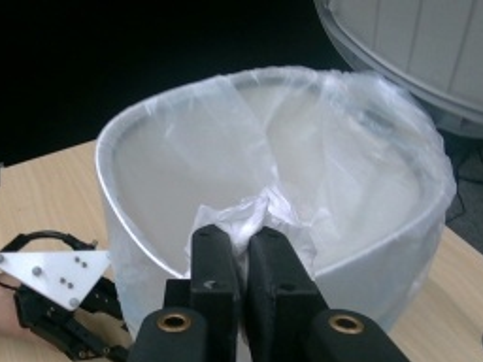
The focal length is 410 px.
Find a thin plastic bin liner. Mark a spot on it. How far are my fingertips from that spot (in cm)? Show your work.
Where the fingertips would meet: at (225, 257), depth ≈ 11.2 cm
Thin plastic bin liner: at (299, 149), depth ≈ 35.4 cm
Forward = object depth - fingertip depth = 35.4 - 11.2 = 24.2 cm
Right of the fingertips ≈ 8.3 cm
Down from the fingertips ≈ -7.5 cm
Distance = sqrt(forward^2 + right^2 + down^2) = sqrt(24.2^2 + 8.3^2 + (-7.5)^2) = 26.7 cm
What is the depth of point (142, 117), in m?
0.292
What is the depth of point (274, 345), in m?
0.079
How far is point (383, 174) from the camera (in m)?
0.292
